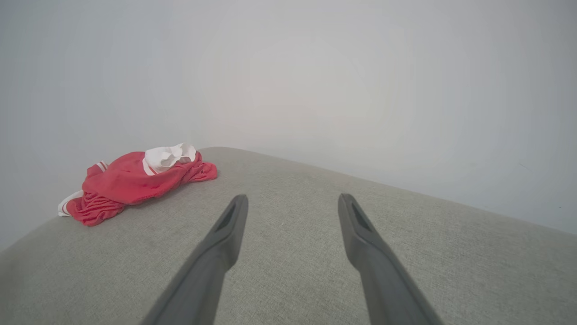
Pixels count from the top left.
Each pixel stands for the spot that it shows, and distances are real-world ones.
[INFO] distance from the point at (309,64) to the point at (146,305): 49.9 cm
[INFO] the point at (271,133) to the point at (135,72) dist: 56.5 cm
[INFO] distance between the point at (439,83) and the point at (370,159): 20.0 cm
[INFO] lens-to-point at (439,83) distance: 38.8 cm
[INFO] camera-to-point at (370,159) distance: 51.6 cm
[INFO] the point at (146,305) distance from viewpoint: 23.2 cm
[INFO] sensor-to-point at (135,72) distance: 78.1 cm
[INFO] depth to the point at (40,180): 69.8 cm
